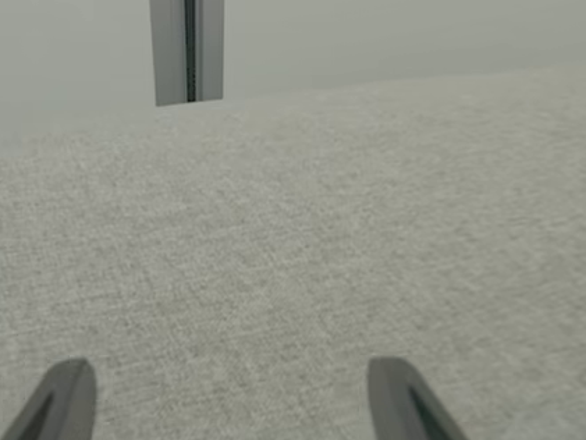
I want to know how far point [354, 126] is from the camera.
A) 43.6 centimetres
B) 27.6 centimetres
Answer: B
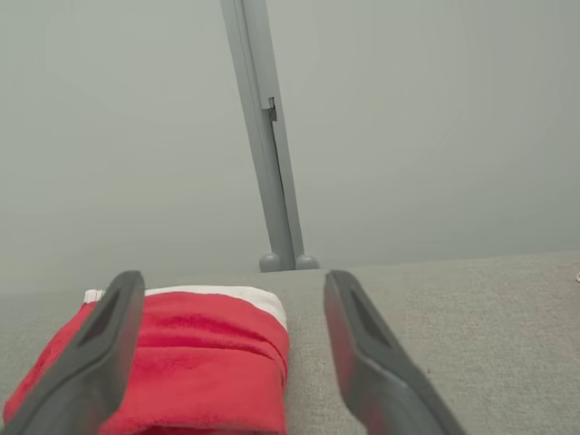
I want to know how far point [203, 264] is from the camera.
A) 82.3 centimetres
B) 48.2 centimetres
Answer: A
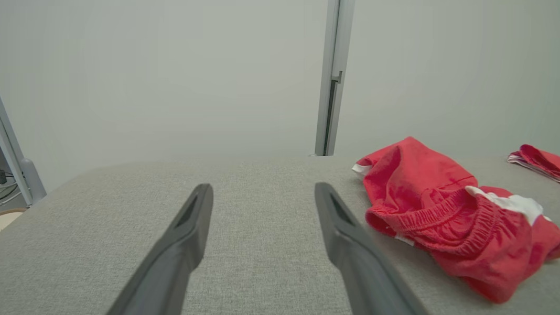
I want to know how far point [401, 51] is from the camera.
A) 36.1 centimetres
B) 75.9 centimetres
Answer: B
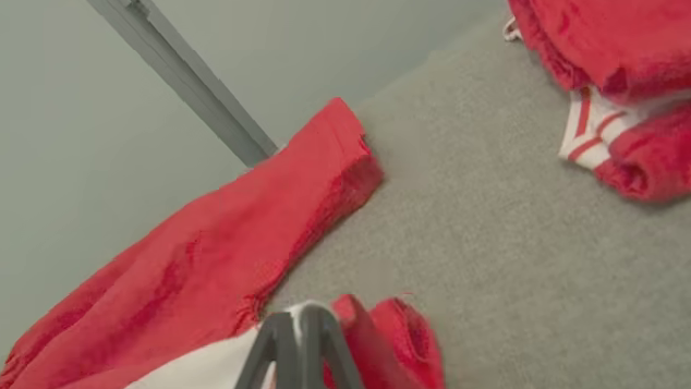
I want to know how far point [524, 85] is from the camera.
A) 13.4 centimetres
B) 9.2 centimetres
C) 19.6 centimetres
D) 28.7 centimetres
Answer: D
